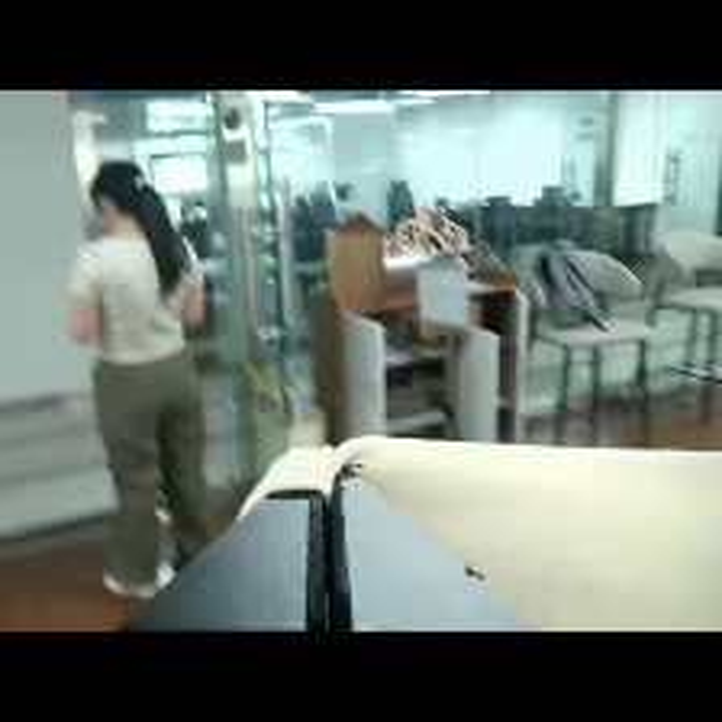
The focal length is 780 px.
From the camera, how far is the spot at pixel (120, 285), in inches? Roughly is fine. 91
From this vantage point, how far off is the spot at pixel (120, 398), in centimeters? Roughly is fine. 245
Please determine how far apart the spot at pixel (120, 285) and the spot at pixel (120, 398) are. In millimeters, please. 367
